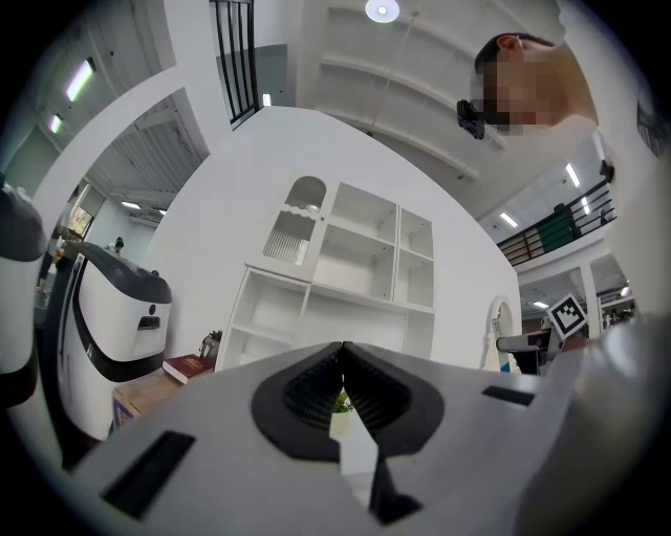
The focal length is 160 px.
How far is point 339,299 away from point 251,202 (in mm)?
949

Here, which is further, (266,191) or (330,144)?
(330,144)

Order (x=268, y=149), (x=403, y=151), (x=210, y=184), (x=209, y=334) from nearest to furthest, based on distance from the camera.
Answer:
1. (x=209, y=334)
2. (x=210, y=184)
3. (x=268, y=149)
4. (x=403, y=151)

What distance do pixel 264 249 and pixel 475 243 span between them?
1975 millimetres

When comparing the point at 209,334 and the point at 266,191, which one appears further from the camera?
the point at 266,191

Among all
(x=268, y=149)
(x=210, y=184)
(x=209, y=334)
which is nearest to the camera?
(x=209, y=334)

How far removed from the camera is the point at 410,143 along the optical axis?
383.5cm

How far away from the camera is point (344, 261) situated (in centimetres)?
100.1

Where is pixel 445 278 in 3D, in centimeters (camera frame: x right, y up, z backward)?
(85.5, -10.8, -114.1)

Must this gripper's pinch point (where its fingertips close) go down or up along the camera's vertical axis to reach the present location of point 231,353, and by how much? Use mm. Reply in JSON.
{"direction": "down", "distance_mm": 326}

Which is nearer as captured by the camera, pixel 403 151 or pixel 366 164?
pixel 366 164

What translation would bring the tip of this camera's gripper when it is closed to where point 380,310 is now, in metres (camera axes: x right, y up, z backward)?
(0.257, -0.240, -0.883)

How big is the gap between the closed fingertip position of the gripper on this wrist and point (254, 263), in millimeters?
631

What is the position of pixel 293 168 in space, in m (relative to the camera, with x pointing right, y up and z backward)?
(-0.402, 0.851, -1.213)

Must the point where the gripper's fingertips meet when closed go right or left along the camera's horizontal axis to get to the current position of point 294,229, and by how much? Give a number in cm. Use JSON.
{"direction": "left", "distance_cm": 22.1}

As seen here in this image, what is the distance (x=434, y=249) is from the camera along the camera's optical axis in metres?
0.928

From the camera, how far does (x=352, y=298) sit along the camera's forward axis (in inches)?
31.55

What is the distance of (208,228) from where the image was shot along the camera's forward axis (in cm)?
92.4

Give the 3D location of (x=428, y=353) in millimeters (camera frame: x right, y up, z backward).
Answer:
(484, -480, -731)

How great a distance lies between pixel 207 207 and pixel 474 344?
2461mm

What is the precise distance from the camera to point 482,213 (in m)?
4.375

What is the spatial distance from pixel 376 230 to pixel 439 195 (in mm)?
1090

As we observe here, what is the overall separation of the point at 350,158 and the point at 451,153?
185.66 inches

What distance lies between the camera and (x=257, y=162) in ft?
3.885

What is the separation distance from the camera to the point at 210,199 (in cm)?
99.9

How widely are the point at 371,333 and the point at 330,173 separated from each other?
1308mm

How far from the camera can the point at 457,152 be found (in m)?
3.548
